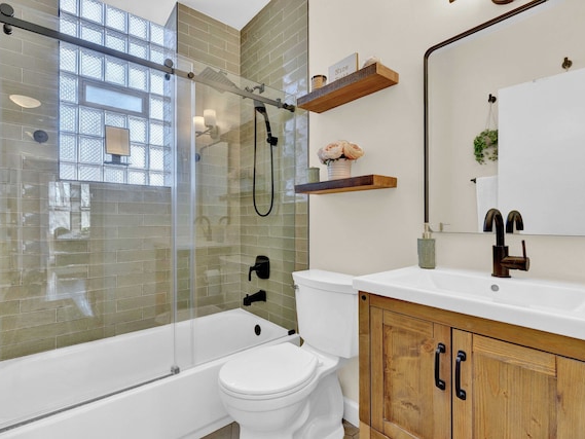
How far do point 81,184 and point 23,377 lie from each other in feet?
3.72

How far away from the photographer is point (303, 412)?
154 centimetres

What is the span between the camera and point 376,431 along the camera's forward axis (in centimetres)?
114

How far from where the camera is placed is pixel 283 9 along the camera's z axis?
244 cm

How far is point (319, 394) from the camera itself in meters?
1.70

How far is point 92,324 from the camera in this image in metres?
2.08

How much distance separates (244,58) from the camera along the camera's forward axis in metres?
2.90

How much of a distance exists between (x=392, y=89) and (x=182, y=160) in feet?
4.30

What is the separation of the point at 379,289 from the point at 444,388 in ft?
1.09

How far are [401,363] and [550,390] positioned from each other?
15.5 inches

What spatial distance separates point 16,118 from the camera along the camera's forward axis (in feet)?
5.93

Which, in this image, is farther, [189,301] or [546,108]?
[189,301]

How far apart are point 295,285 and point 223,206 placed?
87 cm

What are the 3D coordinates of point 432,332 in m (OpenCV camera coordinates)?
(0.42, 0.34, 0.98)

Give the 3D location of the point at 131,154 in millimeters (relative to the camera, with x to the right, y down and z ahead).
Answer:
(-1124, -450, 2205)

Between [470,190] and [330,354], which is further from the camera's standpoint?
[330,354]

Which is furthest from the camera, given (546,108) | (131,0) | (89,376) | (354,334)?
(131,0)

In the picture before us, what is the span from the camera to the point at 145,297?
7.43 ft

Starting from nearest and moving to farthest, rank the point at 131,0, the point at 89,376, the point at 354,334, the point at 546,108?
the point at 546,108
the point at 354,334
the point at 89,376
the point at 131,0

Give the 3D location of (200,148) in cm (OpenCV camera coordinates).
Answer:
(-62, -48, 215)

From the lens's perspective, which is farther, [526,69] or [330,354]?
[330,354]

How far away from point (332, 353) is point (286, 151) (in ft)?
4.61

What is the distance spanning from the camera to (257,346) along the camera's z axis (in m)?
2.15
